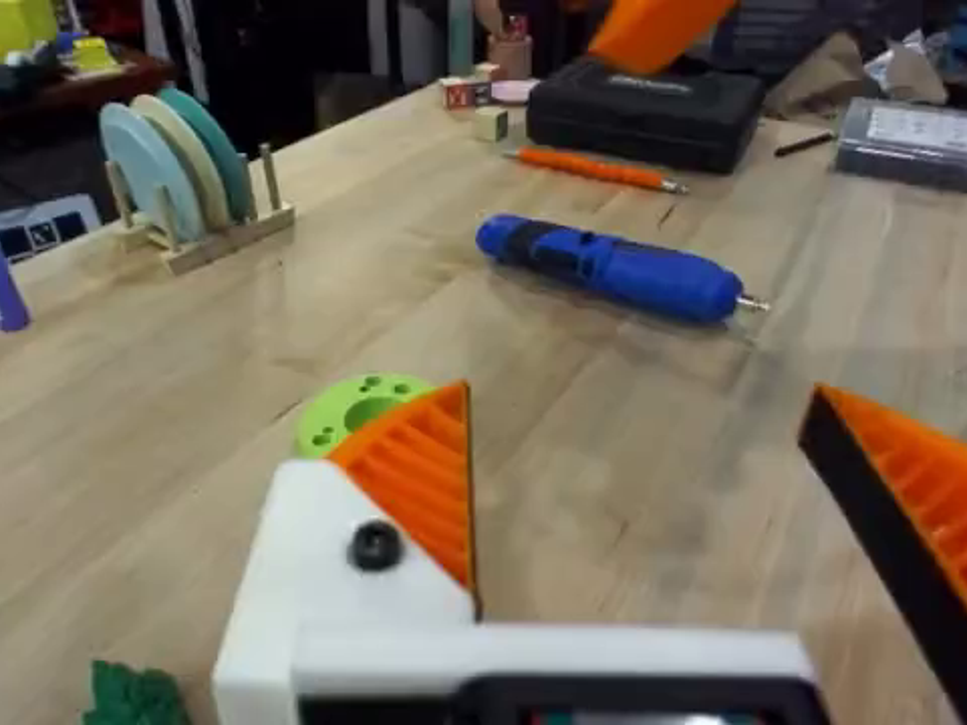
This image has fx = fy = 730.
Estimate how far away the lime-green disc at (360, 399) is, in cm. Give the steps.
True span ≈ 7.6 cm
Edges: (296, 440), (402, 374)
Apparent span = sqrt((402 - 296)^2 + (440 - 374)^2) = 125 px
Depth = focal length * true span / apparent span = 730 * 7.6 / 125 = 44.4 cm
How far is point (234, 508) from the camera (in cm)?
38.7
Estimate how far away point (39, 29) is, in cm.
144.0
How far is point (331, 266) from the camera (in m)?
0.599
